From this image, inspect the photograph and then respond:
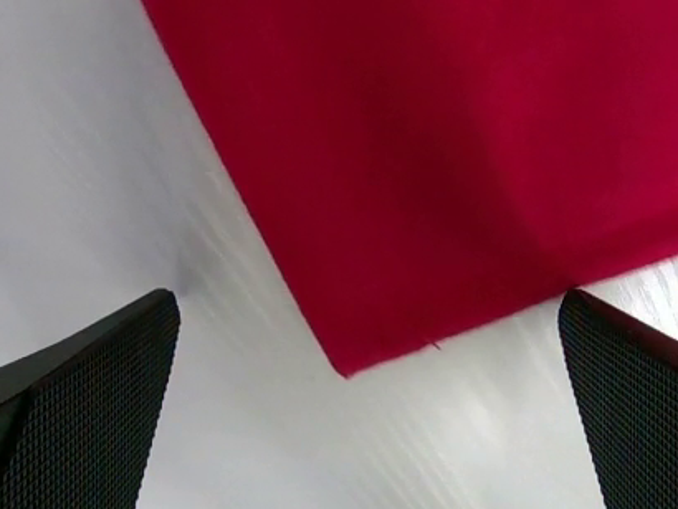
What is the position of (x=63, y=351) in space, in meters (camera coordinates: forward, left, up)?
(0.112, 0.046, -0.016)

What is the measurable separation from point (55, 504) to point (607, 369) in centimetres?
9.8

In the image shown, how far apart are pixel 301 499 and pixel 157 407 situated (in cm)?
7.6

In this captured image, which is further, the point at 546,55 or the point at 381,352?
the point at 381,352

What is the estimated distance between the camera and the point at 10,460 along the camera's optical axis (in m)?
0.088

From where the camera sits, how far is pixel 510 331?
0.516 ft

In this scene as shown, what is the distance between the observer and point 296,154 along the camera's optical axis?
13.4 centimetres

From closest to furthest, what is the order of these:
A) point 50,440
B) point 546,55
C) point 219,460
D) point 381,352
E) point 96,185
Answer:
point 50,440, point 546,55, point 96,185, point 381,352, point 219,460

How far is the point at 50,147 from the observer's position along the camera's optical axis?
13.8 cm

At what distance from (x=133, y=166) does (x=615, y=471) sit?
0.375 feet

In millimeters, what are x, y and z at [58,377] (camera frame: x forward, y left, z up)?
(100, 42, -18)

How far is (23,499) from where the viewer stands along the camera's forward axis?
9.1cm

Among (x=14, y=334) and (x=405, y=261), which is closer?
(x=405, y=261)

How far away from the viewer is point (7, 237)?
0.152 m

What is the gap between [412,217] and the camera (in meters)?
0.141

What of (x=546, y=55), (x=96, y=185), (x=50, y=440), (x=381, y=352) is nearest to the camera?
(x=50, y=440)

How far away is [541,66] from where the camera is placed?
12.0cm

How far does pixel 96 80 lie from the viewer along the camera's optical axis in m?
0.129

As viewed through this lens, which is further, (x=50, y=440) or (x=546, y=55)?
(x=546, y=55)

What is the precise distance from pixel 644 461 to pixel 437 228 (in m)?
0.061

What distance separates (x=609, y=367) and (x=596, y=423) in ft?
0.050

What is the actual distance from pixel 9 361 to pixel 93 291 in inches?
1.42

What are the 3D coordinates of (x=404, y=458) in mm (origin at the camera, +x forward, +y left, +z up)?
(186, -19, -58)
